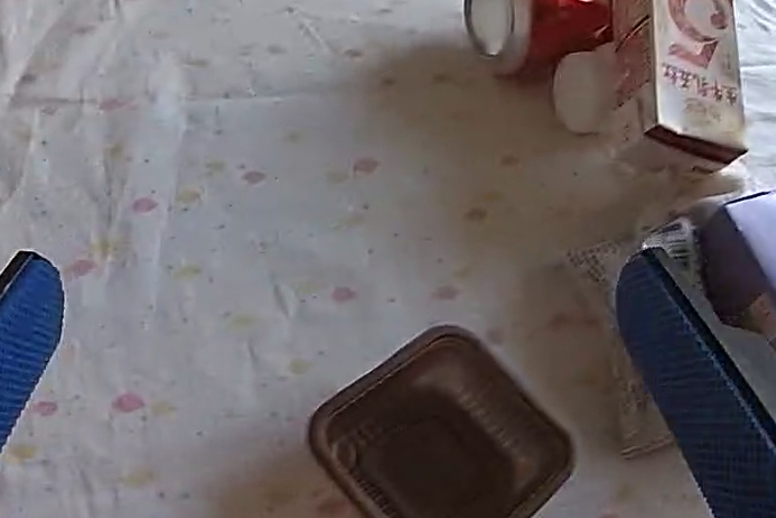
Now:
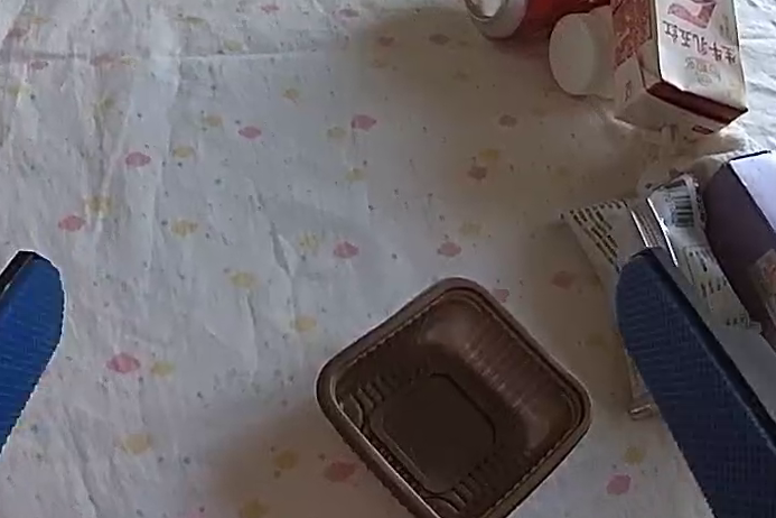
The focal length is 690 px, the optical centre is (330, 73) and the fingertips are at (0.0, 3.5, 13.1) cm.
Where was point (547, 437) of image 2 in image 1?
[533, 479]
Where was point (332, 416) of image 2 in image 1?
[322, 459]
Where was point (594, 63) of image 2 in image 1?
[596, 101]
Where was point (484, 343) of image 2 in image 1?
[475, 388]
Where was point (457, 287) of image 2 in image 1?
[448, 334]
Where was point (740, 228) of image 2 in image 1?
[735, 272]
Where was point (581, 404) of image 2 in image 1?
[567, 447]
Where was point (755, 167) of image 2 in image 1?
[752, 210]
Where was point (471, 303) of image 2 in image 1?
[463, 349]
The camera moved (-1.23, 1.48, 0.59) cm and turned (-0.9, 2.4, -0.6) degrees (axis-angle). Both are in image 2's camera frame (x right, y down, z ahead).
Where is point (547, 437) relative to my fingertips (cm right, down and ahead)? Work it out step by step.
Same point in image 1: (533, 479)
Lens distortion: large, but it has little effect on this depth
With the camera's turn undone = (533, 479) rotated by (0.9, -2.4, 0.6) degrees = (496, 462)
Parallax in x = 496 − 547 = -51 px
Pixels from centre = 496 − 330 = 166 px
Depth = (focal length × move right − pixels from centre × move ahead) / parallax = (690 × (-1.23) − 166 × 0.59) / (-51) = (-848.7 − 97.94) / (-51) = -946.64 / (-51) = 18.6 cm
Right of the camera ≈ 6.8 cm
Down from the camera ≈ 11.3 cm
From the fingertips = (right, down, depth) − fingertips = (6.8, 11.3, 18.6) − (0.0, 3.5, 13.1) = (6.8, 7.8, 5.5) cm
Would the fingertips close on that exact spot? no
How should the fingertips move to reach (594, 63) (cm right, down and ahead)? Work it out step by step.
Same point in image 1: (596, 101)
Lens distortion: small
With the camera's turn undone = (596, 101) rotated by (0.9, -2.4, 0.6) degrees = (563, 92)
Parallax in x = 563 − 594 = -31 px
Pixels from centre = 563 − 330 = 233 px
Depth = (focal length × move right − pixels from centre × move ahead) / parallax = (690 × (-1.23) − 233 × 0.59) / (-31) = (-848.7 − 137.47) / (-31) = -986.17 / (-31) = 31.8 cm
Right of the camera ≈ 12.8 cm
Down from the camera ≈ -0.5 cm
From the fingertips = (right, down, depth) − fingertips = (12.8, -0.5, 31.8) − (0.0, 3.5, 13.1) = (12.8, -4.0, 18.7) cm
Would the fingertips close on that exact spot? no
